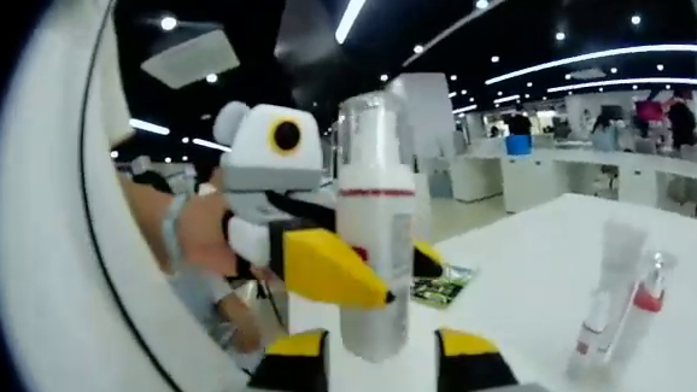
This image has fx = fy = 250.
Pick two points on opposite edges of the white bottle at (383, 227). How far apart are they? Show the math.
Actual size ≈ 3.2 cm
Opposite edges: (337, 227), (411, 227)
Size in pixels = 411 − 337 = 74 px
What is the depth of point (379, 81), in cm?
497.2
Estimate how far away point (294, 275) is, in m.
0.103
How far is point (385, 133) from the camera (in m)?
0.100
